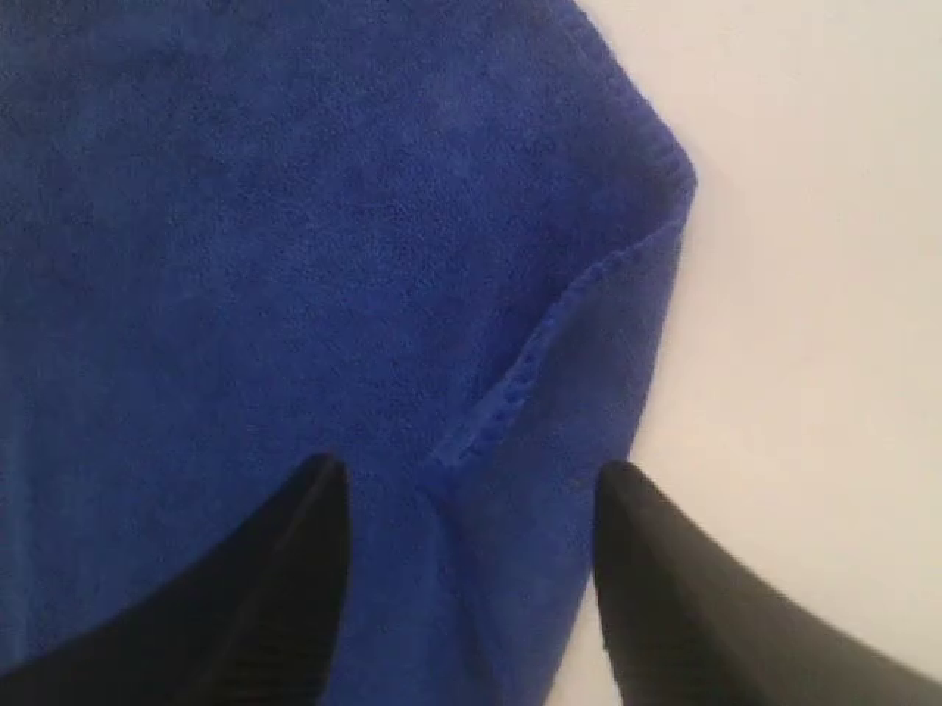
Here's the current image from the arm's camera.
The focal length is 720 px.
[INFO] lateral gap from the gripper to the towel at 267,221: 5.5 centimetres left
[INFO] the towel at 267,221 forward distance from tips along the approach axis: 9.9 centimetres
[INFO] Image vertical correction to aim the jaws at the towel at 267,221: Up
